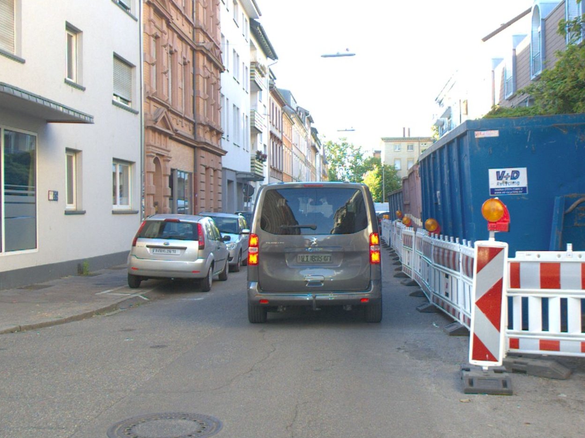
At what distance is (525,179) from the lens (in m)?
8.71

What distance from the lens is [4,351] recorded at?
8.77 metres

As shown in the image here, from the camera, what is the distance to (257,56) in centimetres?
5188

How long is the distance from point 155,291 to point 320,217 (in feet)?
21.4

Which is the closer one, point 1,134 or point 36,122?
point 1,134

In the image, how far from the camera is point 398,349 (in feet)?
27.6

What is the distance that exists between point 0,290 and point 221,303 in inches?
179

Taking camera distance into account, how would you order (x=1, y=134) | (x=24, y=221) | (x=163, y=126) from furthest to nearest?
(x=163, y=126), (x=24, y=221), (x=1, y=134)

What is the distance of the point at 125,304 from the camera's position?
43.2ft

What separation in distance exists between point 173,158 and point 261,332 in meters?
18.7

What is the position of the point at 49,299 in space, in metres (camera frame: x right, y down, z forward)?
(-4.19, 1.32, 13.46)

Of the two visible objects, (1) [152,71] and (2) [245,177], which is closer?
(1) [152,71]

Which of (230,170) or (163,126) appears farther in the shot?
(230,170)

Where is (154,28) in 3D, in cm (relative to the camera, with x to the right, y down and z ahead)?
(-445, -585, 2471)

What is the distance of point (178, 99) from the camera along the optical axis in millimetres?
28584

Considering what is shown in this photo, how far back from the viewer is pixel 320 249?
31.9 ft

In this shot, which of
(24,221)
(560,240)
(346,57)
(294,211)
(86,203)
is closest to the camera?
(560,240)

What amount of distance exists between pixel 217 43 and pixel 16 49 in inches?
769

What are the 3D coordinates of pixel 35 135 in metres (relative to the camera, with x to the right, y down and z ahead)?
(-5.36, -1.66, 16.28)

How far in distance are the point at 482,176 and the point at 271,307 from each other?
10.3ft

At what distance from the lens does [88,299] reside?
13.4 m

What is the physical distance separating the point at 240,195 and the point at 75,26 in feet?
77.9

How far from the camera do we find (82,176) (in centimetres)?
1899
